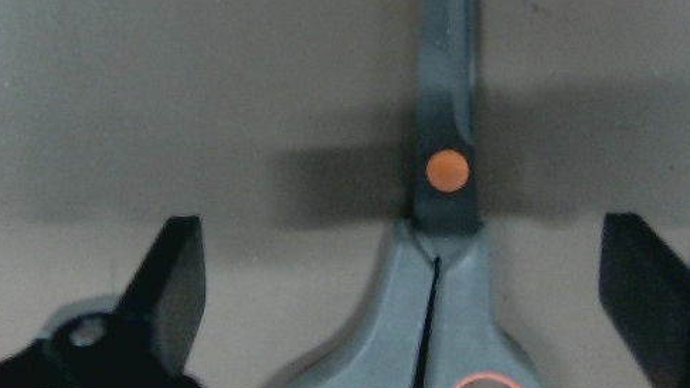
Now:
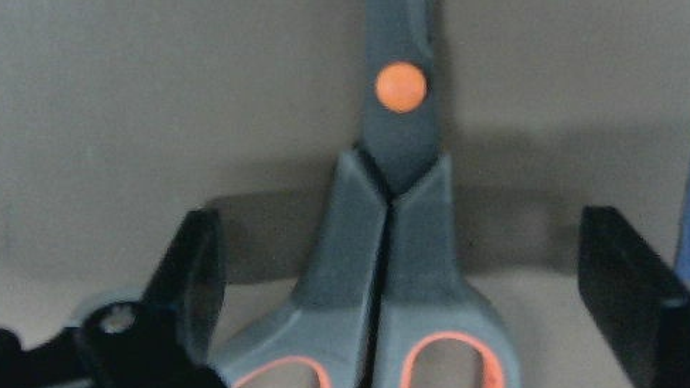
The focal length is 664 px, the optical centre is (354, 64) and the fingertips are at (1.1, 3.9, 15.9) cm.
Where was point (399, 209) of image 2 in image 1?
[445, 270]
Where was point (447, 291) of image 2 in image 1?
[485, 339]
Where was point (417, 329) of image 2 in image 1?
[459, 370]
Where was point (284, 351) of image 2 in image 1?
out of view
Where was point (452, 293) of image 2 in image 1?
[490, 342]
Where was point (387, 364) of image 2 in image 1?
out of view
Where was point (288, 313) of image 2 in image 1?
[350, 357]
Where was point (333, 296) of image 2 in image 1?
[388, 343]
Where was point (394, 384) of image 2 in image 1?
out of view
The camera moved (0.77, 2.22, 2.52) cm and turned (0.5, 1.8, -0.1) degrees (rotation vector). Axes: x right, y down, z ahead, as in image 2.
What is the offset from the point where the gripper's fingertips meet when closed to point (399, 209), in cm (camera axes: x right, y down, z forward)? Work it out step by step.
Same point in image 1: (445, 270)
Lens distortion: small
With the camera's turn undone = (445, 270) rotated by (-0.5, -1.8, 0.1) degrees = (424, 276)
Disparity in y = 276 - 209 = 67 px
Pixels from centre = 276 - 64 = 212 px
Depth = (focal length × move down - pixels from centre × move ahead) / disparity = (664 × 2.22 - 212 × 2.52) / 67 = (1474.08 - 534.24) / 67 = 939.84 / 67 = 14.0 cm
Right of the camera = (x - centre x) × depth / focal length = (399 - 354) × 14.0 / 664 = 0.9 cm
Down from the camera = (y - centre y) × depth / focal length = (209 - 64) × 14.0 / 664 = 3.1 cm
From the fingertips = (right, down, depth) - fingertips = (0.9, 3.1, 14.0) - (1.1, 3.9, 15.9) = (-0.2, -0.8, -1.9) cm
Is that point where the fingertips would close? maybe
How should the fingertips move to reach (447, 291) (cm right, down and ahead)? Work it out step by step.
Same point in image 1: (485, 339)
Lens distortion: small
With the camera's turn undone = (485, 339) rotated by (-0.5, -1.8, 0.1) degrees = (463, 344)
Disparity in y = 344 - 291 = 53 px
Pixels from centre = 344 - 64 = 280 px
Depth = (focal length × move down - pixels from centre × move ahead) / disparity = (664 × 2.22 - 280 × 2.52) / 53 = (1474.08 - 705.6) / 53 = 768.48 / 53 = 14.5 cm
Right of the camera = (x - centre x) × depth / focal length = (447 - 354) × 14.5 / 664 = 2.0 cm
Down from the camera = (y - centre y) × depth / focal length = (291 - 64) × 14.5 / 664 = 5.0 cm
From the fingertips = (right, down, depth) - fingertips = (2.0, 5.0, 14.5) - (1.1, 3.9, 15.9) = (0.9, 1.1, -1.4) cm
Is that point where the fingertips would close? yes
